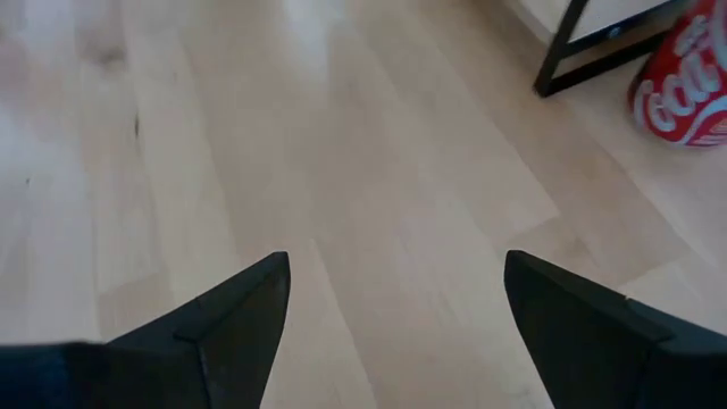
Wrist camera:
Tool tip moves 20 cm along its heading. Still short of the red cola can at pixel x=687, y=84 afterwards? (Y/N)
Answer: N
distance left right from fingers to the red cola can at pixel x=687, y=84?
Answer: Just about 15.9 cm to the right.
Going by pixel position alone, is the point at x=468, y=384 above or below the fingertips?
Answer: In the image, the point at x=468, y=384 is below the fingertips.
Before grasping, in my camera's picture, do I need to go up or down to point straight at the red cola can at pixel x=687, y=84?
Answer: In the picture, up.
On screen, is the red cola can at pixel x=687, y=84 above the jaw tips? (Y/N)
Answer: Y.
